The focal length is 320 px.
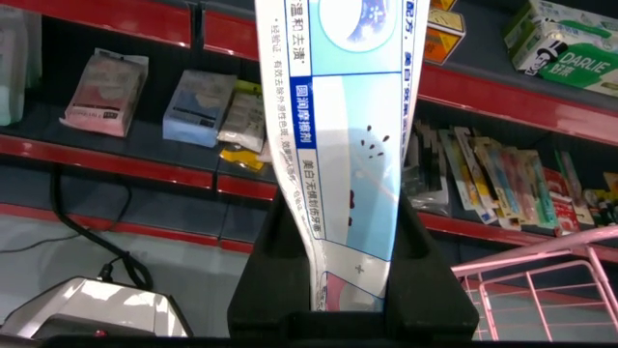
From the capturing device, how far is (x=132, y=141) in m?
0.727

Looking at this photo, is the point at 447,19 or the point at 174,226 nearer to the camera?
the point at 447,19

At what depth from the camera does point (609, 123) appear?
0.422m

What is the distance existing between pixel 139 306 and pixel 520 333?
1.375 meters

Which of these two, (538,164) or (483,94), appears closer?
(483,94)

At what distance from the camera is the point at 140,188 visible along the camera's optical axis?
42.70 inches

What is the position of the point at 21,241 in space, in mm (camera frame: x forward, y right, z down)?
(1047, -915, 212)

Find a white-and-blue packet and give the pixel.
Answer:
(338, 115)

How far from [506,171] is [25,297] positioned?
1469 mm

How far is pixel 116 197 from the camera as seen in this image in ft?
3.471

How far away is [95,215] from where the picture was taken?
1.029 meters

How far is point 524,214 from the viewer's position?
0.807 metres

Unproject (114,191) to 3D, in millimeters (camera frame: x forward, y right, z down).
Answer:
(1062, -627, 53)

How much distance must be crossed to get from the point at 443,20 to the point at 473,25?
12.8cm

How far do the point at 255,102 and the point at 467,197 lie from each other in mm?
585

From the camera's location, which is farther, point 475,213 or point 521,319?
point 521,319

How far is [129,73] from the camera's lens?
2.493 feet

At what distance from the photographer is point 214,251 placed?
1150 mm
